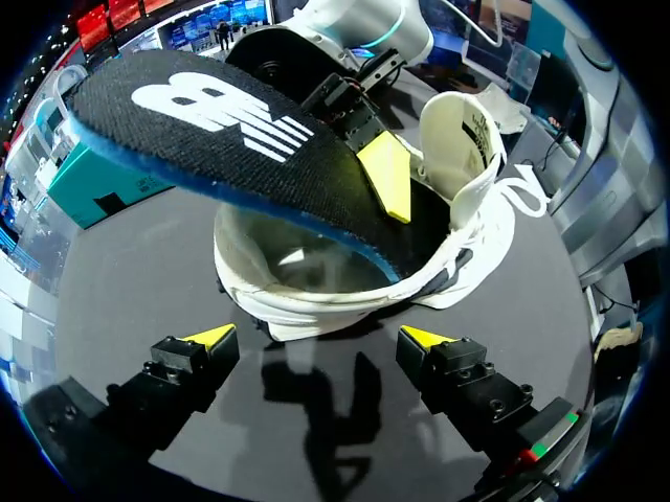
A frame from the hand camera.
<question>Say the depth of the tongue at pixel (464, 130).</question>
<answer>Estimated at 9cm.</answer>
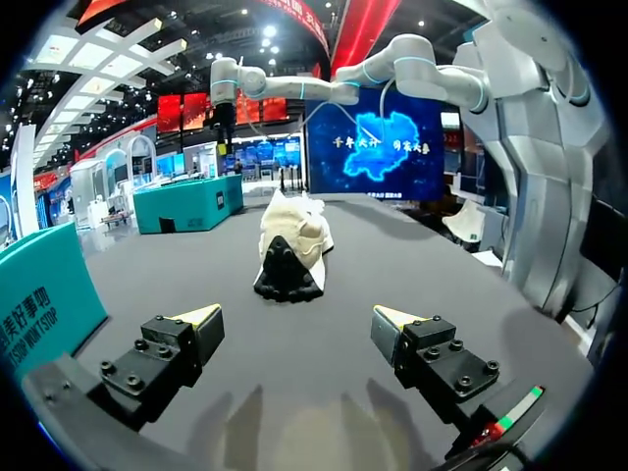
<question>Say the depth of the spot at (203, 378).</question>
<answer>Estimated at 13cm.</answer>
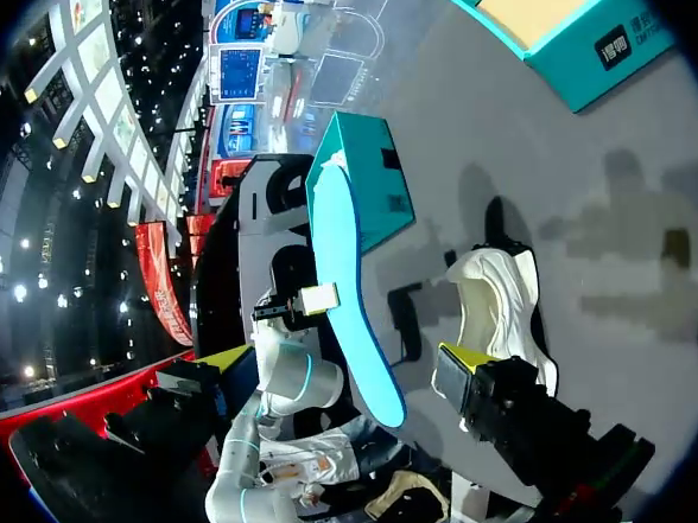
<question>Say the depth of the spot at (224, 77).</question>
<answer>Estimated at 478cm.</answer>
